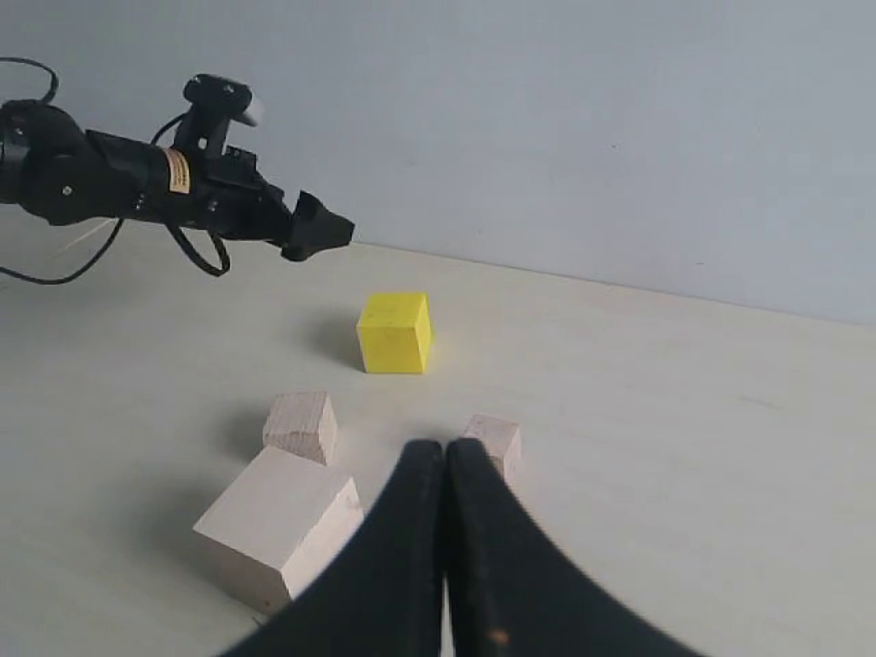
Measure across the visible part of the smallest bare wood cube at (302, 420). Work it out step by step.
True size ≈ 6.0 cm
Edges: (271, 410), (336, 432)
Apparent size = √((336 - 271)² + (432 - 410)²) = 69 px
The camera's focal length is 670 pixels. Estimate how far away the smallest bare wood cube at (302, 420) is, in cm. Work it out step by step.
Distance = focal length · true size / apparent size = 670 · 6.0 / 69 = 58.3 cm
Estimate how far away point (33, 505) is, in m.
0.591
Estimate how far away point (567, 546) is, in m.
0.502
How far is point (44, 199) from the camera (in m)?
0.434
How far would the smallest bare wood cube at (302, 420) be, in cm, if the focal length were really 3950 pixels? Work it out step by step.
Distance = focal length · true size / apparent size = 3950 · 6.0 / 69 = 343.5 cm
